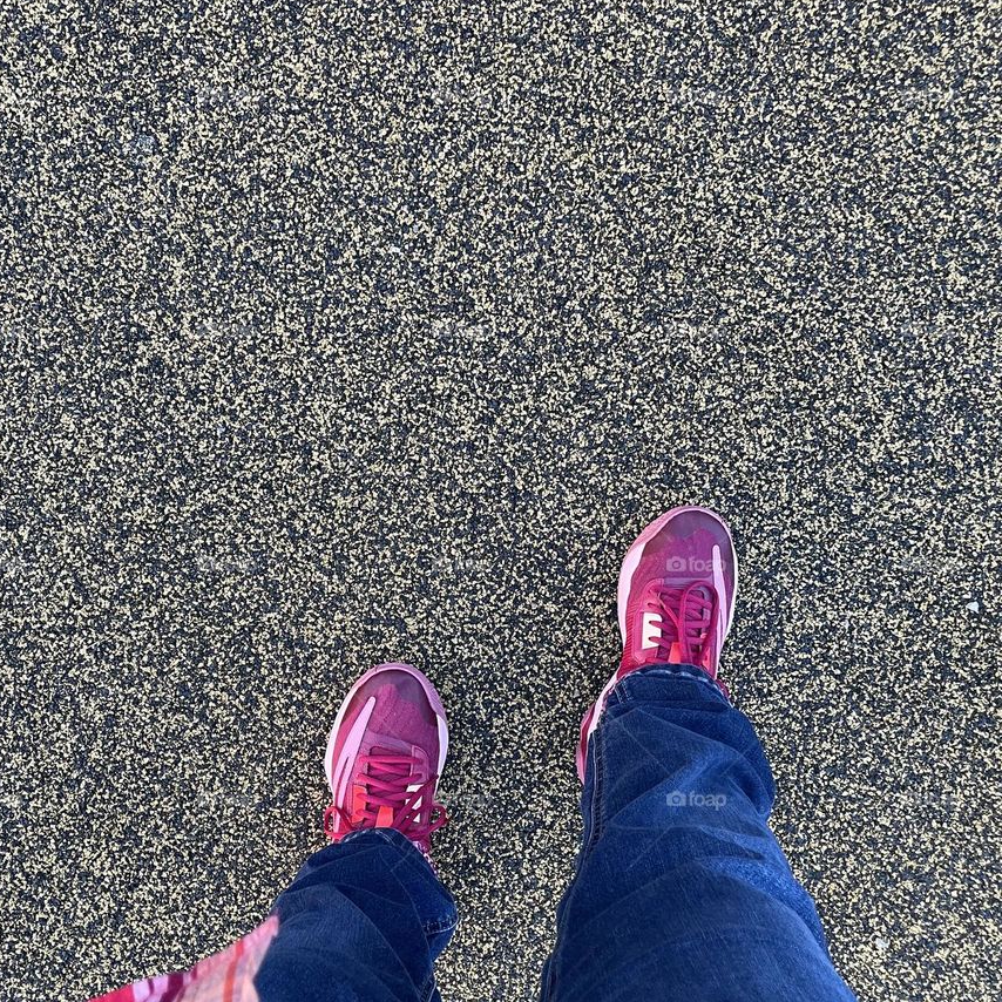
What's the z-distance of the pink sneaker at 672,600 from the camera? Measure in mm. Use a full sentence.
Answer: The pink sneaker at 672,600 is at a depth of 822 mm.
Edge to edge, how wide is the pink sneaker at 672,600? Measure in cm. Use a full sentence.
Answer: Side to side, the width of the pink sneaker at 672,600 is about 9.7 cm.
